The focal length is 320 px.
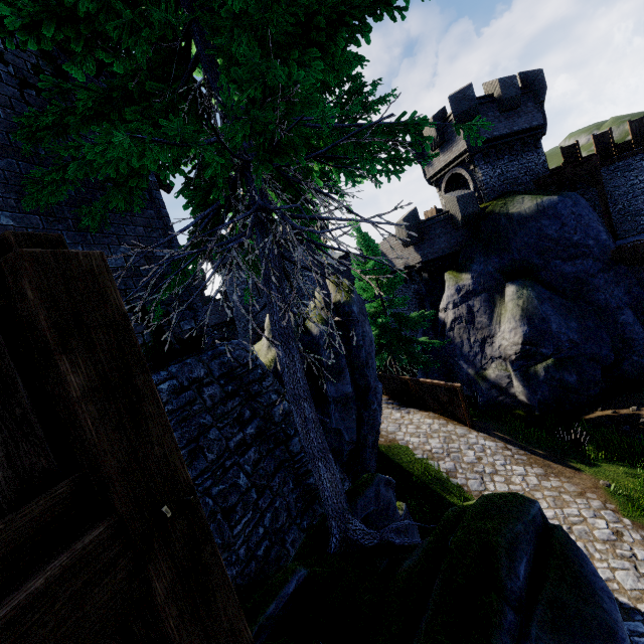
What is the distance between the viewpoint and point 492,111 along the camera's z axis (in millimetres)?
19781

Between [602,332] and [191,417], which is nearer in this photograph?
[191,417]

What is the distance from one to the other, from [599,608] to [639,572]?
8105 millimetres

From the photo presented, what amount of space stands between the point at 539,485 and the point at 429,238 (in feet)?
49.9

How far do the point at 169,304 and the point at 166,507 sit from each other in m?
5.49

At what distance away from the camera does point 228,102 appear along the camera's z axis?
3428 mm

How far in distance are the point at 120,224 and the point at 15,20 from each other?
10.4ft

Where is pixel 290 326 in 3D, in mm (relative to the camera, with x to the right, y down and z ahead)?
(-380, 54, 3857)

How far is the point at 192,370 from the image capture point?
583 cm

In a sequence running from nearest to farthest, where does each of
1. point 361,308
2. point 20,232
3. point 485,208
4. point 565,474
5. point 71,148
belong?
point 20,232 → point 71,148 → point 361,308 → point 565,474 → point 485,208

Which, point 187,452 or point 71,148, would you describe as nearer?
point 71,148

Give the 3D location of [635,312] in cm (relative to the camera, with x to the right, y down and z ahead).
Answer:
(1576, -48, 1619)

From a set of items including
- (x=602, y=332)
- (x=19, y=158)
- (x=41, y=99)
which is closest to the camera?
(x=19, y=158)

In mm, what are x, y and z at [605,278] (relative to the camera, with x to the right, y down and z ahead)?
(14309, -2211, 16266)

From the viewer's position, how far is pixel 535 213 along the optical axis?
58.9ft

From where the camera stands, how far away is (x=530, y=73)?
66.0 ft

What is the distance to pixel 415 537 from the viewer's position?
5.56 meters

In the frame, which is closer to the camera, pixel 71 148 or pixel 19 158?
pixel 71 148

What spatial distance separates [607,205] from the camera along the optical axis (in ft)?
62.3

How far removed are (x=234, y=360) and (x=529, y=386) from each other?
15025 mm

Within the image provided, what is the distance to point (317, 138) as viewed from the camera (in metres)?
4.82

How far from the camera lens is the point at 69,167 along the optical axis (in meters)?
3.60

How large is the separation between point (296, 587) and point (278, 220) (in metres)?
3.73
